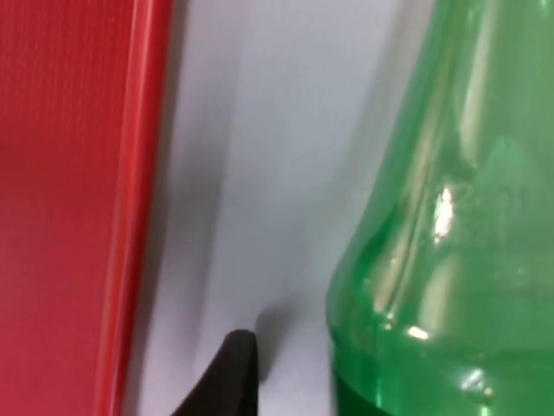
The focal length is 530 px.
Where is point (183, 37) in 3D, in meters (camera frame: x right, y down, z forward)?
(-0.019, -0.038, 0.110)

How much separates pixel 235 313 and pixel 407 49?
0.223 feet

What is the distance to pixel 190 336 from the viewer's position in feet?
0.40

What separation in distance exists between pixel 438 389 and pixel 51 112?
0.10 meters

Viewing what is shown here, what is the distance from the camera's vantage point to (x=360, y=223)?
115 millimetres

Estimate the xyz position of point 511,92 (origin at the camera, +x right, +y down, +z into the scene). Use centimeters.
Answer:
(4.6, -2.6, 10.4)

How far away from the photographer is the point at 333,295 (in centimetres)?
11.8

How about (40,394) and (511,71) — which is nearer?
(511,71)

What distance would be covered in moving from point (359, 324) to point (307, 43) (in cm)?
6.1

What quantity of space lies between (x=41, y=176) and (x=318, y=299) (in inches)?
2.63

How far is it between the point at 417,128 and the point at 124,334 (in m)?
0.08

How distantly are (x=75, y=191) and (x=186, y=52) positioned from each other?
0.04 metres

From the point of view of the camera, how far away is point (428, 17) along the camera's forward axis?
4.23 inches

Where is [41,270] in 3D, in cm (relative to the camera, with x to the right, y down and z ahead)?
(-5.3, 1.1, 11.9)

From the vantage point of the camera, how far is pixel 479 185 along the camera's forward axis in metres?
0.11

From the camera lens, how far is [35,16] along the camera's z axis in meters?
0.11

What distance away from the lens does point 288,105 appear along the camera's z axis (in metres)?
0.11

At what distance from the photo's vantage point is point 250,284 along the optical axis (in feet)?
0.39

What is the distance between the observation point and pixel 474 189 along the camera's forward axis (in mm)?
108
